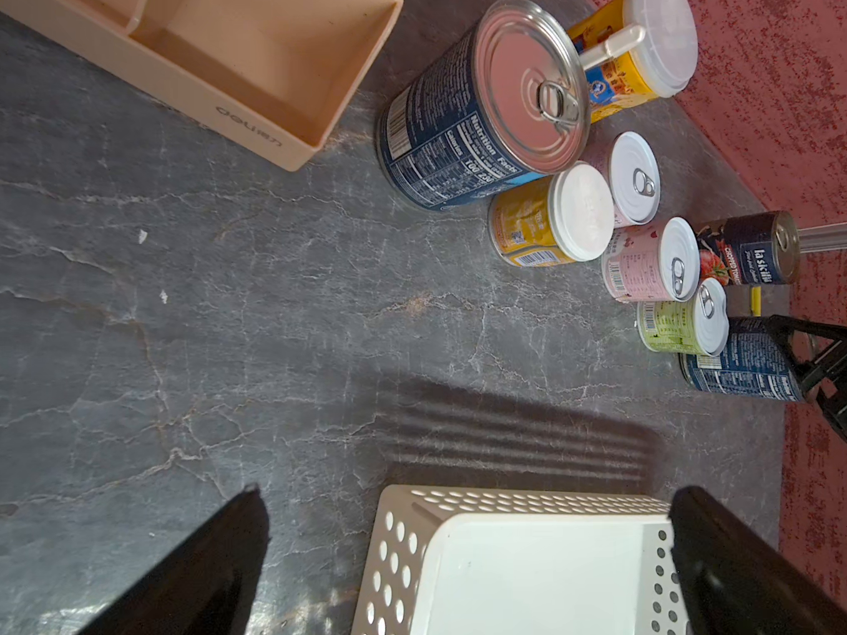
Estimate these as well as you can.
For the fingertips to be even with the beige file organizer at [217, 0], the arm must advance 8 in.
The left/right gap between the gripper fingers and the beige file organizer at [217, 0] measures 5 in left.
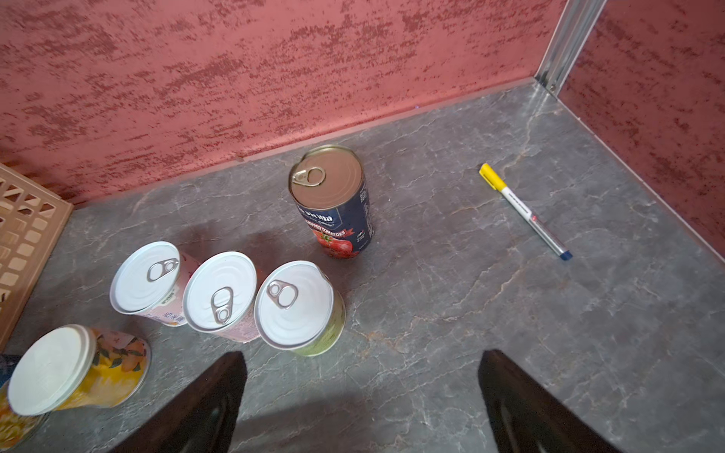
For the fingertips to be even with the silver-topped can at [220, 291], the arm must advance 5 in.
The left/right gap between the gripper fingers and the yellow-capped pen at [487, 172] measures 7 in right.
